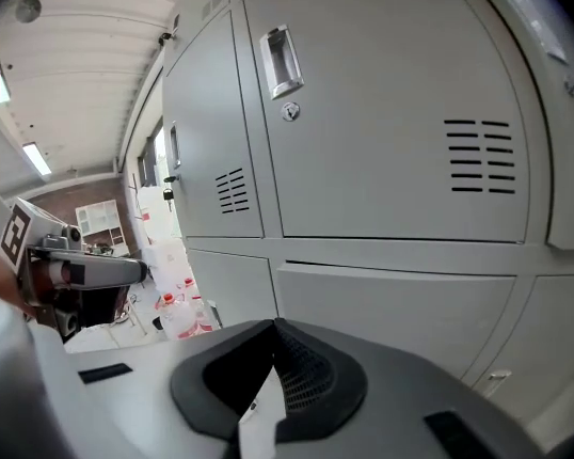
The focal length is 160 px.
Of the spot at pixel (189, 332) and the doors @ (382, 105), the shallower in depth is the doors @ (382, 105).
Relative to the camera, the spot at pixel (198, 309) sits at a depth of 1.001 metres.
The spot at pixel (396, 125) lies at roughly 0.112 metres from the camera.
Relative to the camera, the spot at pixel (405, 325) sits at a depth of 0.138 metres.
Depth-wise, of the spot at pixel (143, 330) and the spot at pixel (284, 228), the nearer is the spot at pixel (284, 228).
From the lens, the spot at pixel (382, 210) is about 0.137 metres away.
